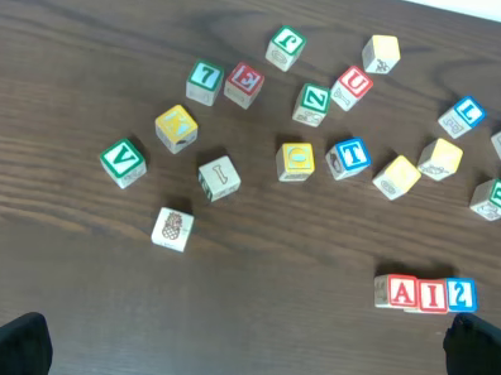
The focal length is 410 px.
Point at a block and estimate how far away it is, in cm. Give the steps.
Position in the image: (122, 159)
Edge pixels: (111, 147), (136, 179)
Size in pixels = sqrt((136 - 111)^2 + (179 - 147)^2) = 41 px
True size ≈ 3.7 cm
Depth = focal length * true size / size in pixels = 410 * 3.7 / 41 = 37.0 cm
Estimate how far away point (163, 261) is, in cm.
38.4
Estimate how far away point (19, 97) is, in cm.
40.6
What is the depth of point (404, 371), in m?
0.39
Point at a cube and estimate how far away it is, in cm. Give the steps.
Position in the image: (218, 177)
Edge pixels: (210, 162), (227, 194)
Size in pixels = sqrt((227 - 210)^2 + (194 - 162)^2) = 36 px
True size ≈ 3.4 cm
Depth = focal length * true size / size in pixels = 410 * 3.4 / 36 = 38.7 cm
